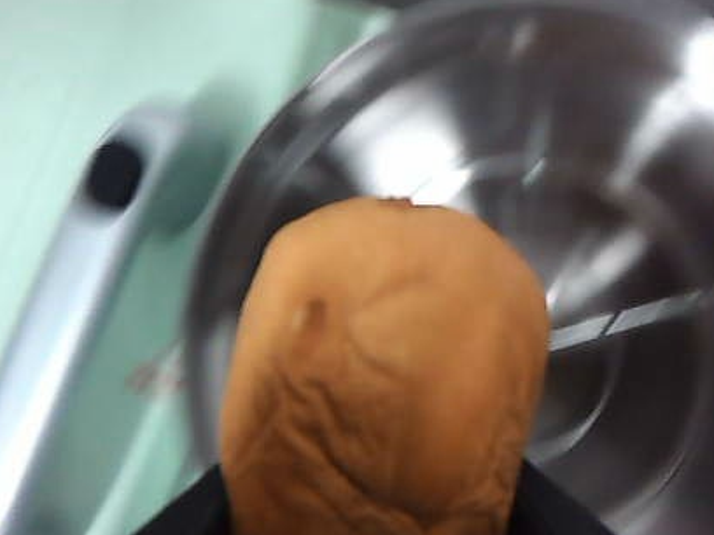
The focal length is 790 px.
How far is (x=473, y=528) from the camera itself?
3.80 inches

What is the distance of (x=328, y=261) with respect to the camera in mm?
104

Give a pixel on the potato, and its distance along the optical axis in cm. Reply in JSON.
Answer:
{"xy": [382, 437], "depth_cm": 9.5}

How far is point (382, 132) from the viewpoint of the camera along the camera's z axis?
7.75 inches

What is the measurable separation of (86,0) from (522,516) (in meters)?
0.228

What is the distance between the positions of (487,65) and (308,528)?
0.132 metres

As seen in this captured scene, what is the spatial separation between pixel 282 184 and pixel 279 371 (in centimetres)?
9.4

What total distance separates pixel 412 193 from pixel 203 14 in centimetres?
9.7

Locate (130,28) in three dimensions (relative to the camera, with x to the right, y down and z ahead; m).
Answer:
(-0.072, -0.076, 0.256)

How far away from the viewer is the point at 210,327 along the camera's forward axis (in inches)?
7.17

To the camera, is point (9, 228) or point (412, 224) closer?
point (412, 224)

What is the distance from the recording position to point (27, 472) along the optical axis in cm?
20.9

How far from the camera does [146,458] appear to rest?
24.5cm

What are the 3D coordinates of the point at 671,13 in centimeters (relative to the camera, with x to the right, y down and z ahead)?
(6.9, -5.6, 17.6)

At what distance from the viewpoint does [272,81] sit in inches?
9.57

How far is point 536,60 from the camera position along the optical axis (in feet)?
0.622

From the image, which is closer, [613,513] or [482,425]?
[482,425]

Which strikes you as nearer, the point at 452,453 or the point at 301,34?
the point at 452,453

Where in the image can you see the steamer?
(699,404)
